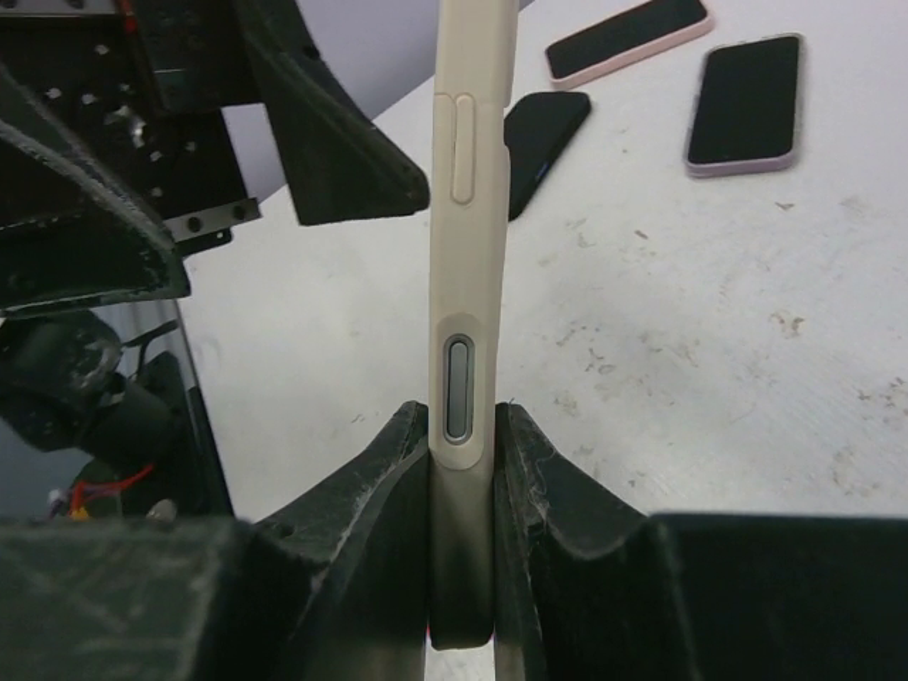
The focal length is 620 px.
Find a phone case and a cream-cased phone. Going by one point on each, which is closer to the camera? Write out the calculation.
Phone case: at (563, 84), depth ≈ 57.4 cm
Cream-cased phone: at (475, 41), depth ≈ 10.1 cm
Comparison: 10.1 < 57.4
Answer: cream-cased phone
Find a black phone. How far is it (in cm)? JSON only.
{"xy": [546, 117], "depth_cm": 54.3}
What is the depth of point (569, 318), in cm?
41.4
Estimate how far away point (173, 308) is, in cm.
62.9
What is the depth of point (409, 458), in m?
0.101
